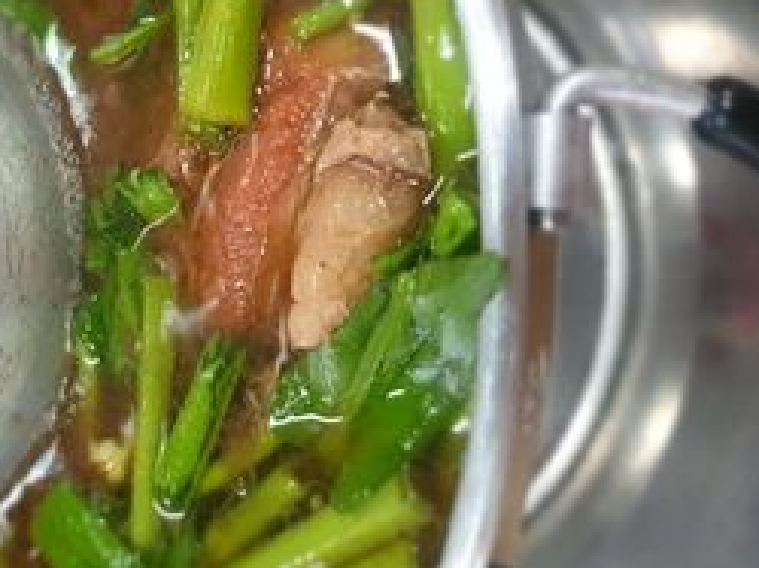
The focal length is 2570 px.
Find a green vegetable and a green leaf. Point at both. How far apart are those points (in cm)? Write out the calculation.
Green vegetable: at (432, 28), depth ≈ 48.7 cm
Green leaf: at (393, 372), depth ≈ 48.0 cm
Gap in the image plane ≈ 6.5 cm
Depth gap = 48.7 - 48.0 = 0.7 cm
Distance = √(gap in the image plane² + depth gap²) = √(6.5² + 0.7²) = 6.5 cm
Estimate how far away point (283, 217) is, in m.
0.504
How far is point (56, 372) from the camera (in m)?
0.546
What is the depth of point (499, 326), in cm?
44.9
